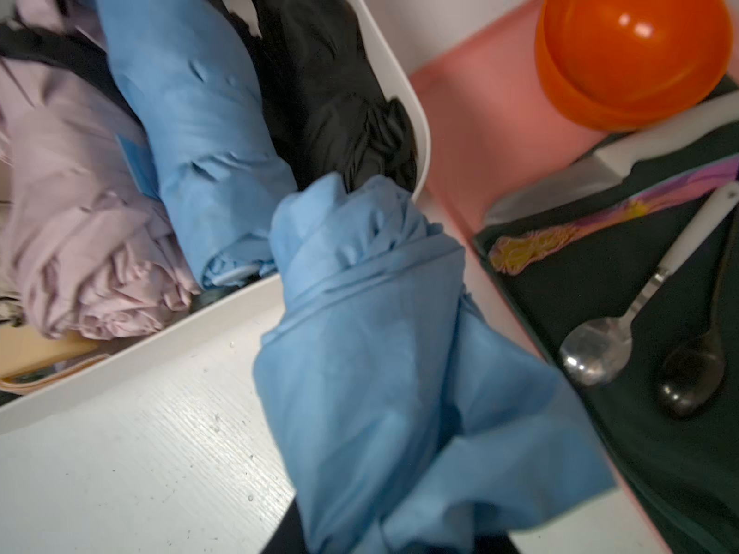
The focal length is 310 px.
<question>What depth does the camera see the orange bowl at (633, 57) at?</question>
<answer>20.0 cm</answer>
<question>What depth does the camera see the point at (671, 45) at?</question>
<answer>18.8 cm</answer>
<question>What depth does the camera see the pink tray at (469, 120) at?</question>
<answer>23.8 cm</answer>
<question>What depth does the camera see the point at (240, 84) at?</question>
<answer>14.9 cm</answer>
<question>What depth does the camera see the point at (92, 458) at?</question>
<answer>23.4 cm</answer>
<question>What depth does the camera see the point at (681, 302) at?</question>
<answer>20.0 cm</answer>
